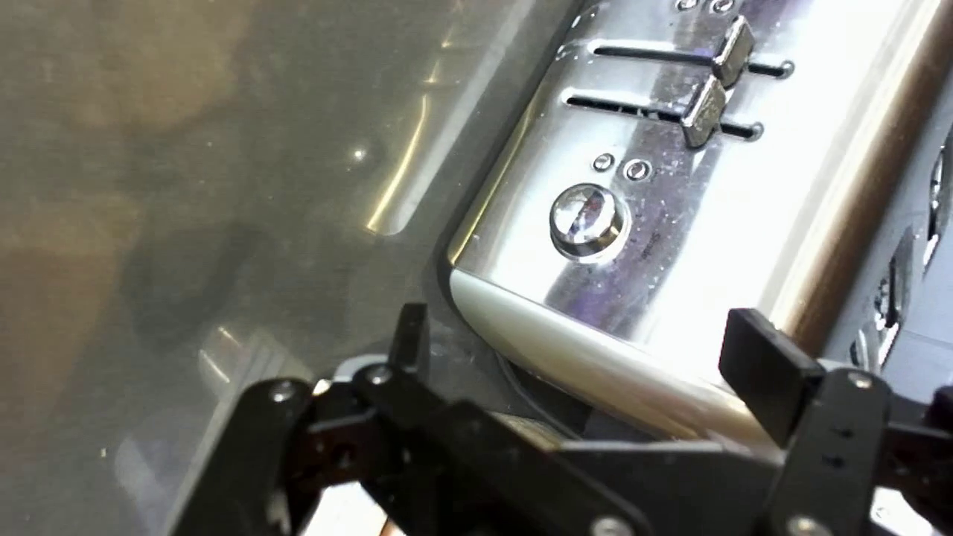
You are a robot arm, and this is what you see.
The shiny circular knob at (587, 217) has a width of 0.039 metres.
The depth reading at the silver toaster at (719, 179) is 0.261 metres.
